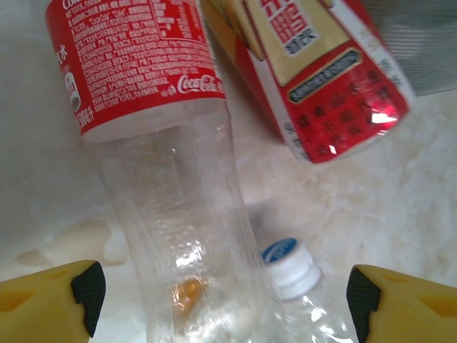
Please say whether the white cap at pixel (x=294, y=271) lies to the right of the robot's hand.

yes

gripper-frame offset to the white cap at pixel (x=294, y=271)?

right 36 mm, then down 37 mm, then forward 39 mm

